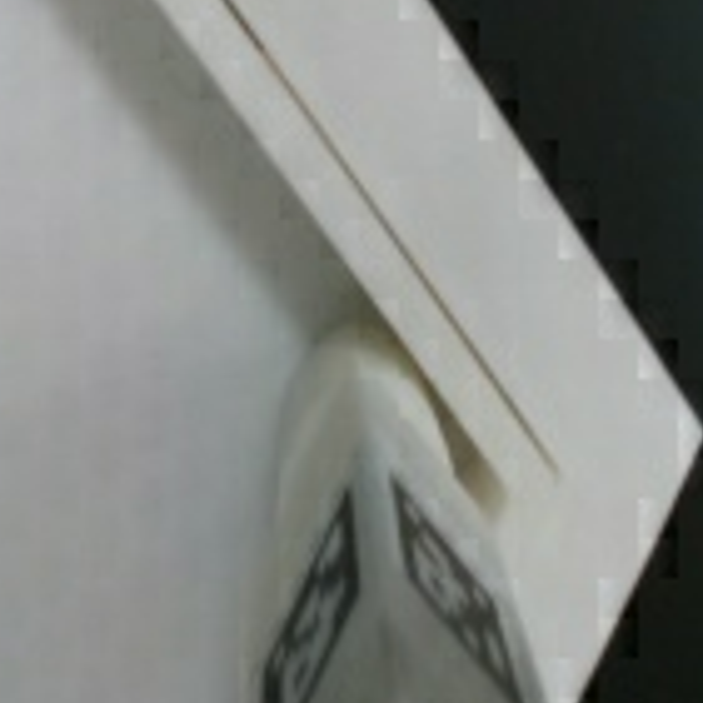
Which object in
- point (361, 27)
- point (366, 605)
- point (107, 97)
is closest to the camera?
point (366, 605)

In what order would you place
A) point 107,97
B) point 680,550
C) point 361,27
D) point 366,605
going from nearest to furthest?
point 366,605, point 361,27, point 107,97, point 680,550

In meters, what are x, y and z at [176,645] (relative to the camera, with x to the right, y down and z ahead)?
(-0.038, 0.036, 0.172)

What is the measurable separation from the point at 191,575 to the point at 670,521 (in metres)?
0.11

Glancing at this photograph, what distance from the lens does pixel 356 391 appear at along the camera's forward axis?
0.426 ft

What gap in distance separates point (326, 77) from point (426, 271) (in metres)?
0.03

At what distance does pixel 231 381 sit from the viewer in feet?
0.54

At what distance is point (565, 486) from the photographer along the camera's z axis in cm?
14.8

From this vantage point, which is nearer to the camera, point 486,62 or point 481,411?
point 481,411

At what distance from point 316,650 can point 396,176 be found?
0.06 m

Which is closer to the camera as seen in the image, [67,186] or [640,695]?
[67,186]

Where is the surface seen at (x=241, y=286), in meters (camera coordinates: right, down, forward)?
(-0.022, -0.007, 0.163)

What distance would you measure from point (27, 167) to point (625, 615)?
0.464 ft

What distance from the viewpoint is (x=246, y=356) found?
6.51 inches

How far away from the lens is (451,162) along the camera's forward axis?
139 mm

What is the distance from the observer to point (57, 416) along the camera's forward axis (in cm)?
16.4

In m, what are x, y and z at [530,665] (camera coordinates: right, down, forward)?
(0.025, 0.025, 0.107)

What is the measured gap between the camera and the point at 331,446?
0.409 feet

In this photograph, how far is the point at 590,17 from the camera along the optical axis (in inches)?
6.48

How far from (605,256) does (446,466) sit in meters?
0.06

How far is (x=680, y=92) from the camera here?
16.8 centimetres
